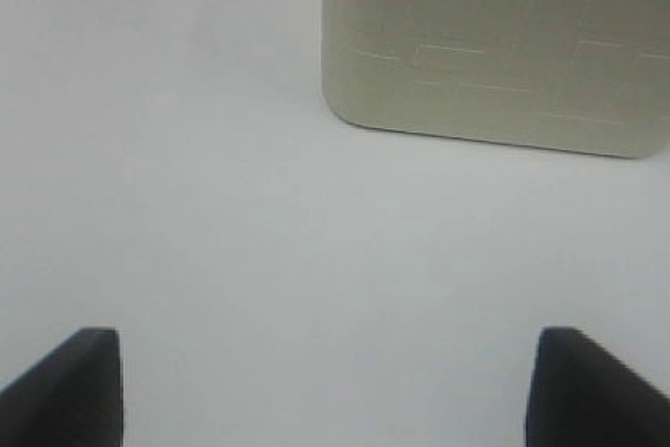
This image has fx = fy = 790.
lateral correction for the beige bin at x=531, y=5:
Right
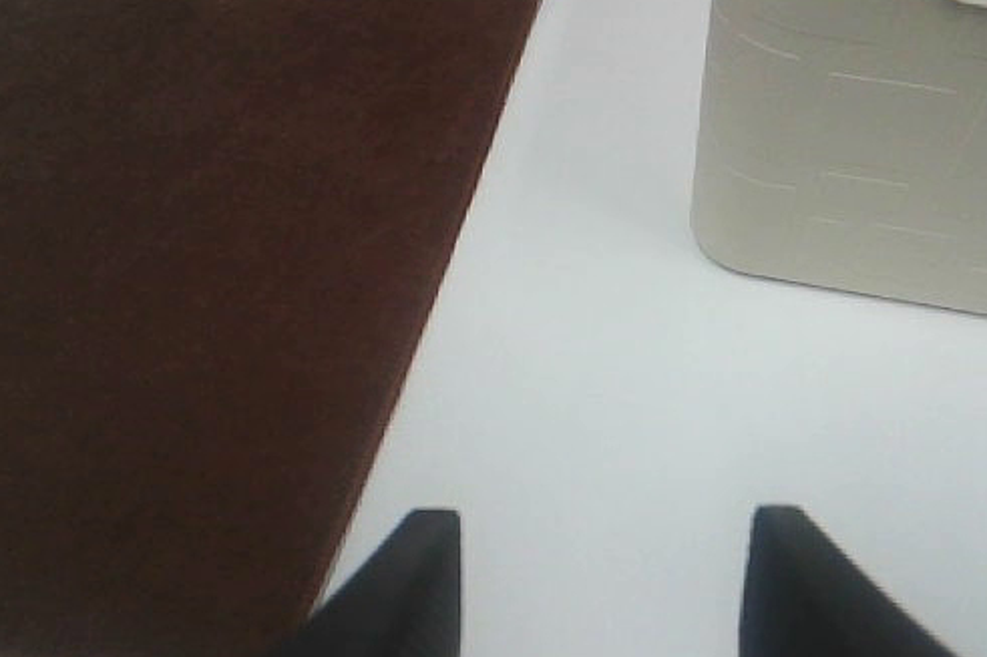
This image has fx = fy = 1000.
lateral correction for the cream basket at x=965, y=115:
Right
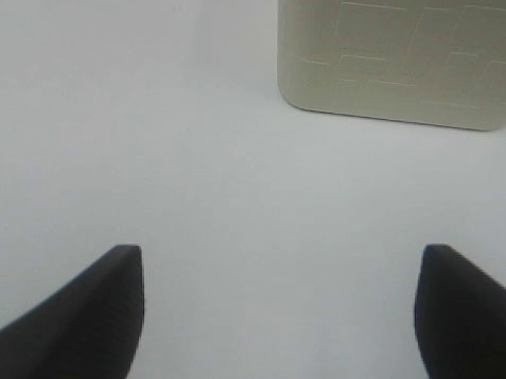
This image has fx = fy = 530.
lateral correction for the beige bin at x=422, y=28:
Right
